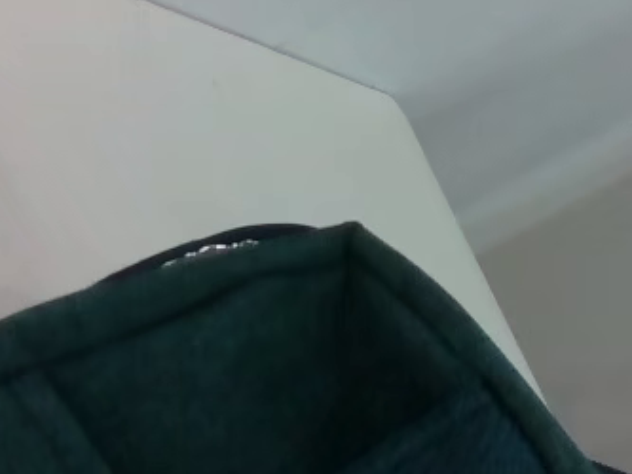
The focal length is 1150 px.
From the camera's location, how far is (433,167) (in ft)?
4.044

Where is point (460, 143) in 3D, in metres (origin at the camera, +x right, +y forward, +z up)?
(0.148, 1.183, 0.097)

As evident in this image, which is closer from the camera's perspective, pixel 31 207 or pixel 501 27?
pixel 31 207

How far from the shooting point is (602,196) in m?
1.609

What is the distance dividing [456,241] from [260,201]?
1.070 ft

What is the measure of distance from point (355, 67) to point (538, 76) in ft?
0.816

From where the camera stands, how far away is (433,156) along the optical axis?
1.193m

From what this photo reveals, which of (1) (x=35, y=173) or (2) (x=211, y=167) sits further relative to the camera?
(2) (x=211, y=167)

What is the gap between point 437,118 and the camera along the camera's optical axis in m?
1.082

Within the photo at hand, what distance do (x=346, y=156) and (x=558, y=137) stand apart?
0.531 m

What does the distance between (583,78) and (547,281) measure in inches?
22.70

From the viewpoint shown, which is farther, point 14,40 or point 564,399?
point 564,399

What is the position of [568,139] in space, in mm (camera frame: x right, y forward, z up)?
(290, 1317, 113)

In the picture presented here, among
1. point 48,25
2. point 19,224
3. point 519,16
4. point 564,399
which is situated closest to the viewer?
point 19,224

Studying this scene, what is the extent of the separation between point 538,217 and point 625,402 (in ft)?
0.957

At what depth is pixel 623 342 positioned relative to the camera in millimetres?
1616

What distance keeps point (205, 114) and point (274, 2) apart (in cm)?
10.6

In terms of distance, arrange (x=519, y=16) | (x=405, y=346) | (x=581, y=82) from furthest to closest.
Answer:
(x=581, y=82), (x=519, y=16), (x=405, y=346)

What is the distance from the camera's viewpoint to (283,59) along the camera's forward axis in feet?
2.655

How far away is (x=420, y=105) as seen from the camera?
3.365 ft

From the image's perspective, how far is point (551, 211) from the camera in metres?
1.617

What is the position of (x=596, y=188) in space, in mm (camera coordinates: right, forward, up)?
(395, 1610, 68)

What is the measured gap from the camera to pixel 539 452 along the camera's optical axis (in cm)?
23.7
